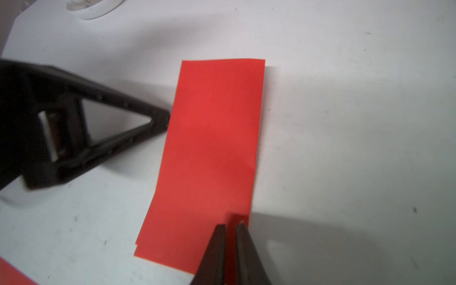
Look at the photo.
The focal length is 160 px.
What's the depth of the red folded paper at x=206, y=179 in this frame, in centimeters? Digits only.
11.2
